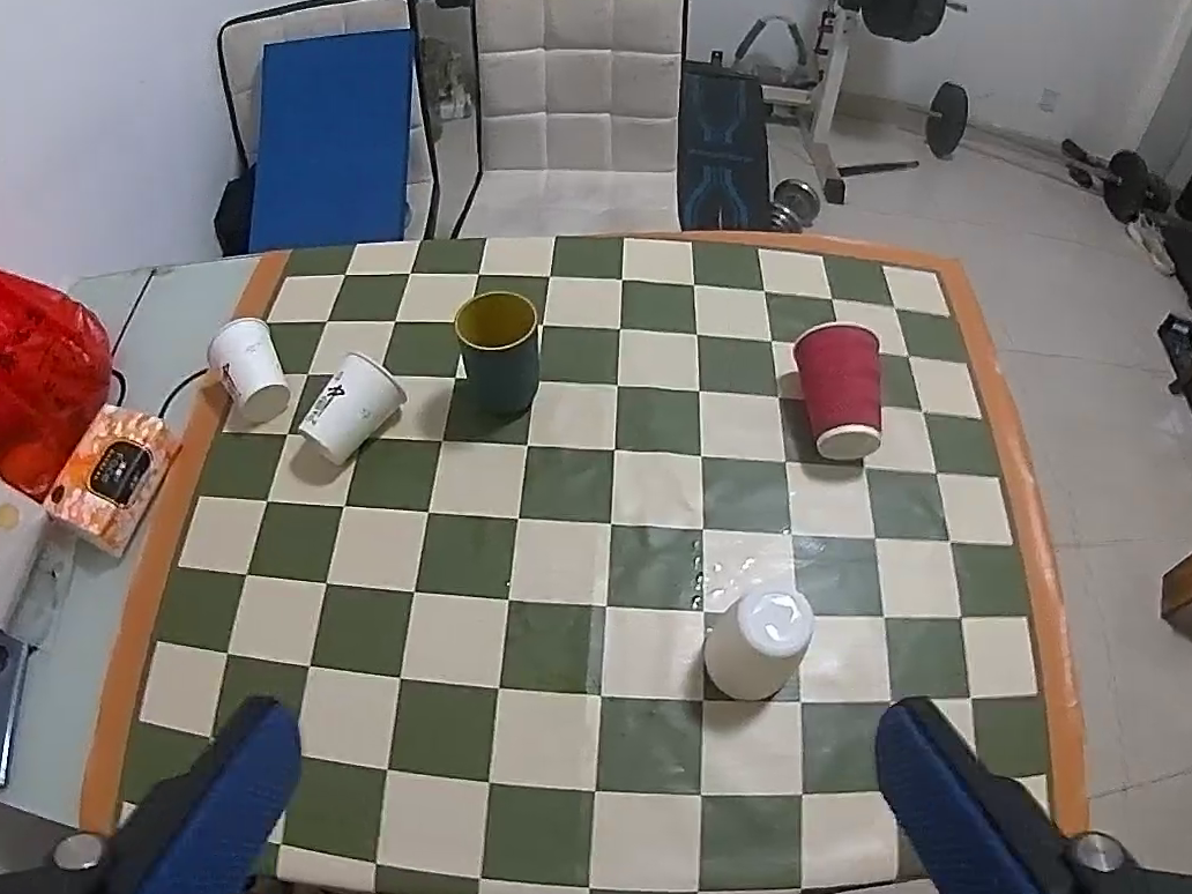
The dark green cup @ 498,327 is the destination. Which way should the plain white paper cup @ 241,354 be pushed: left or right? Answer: right
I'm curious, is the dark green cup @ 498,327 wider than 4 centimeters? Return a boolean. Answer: true
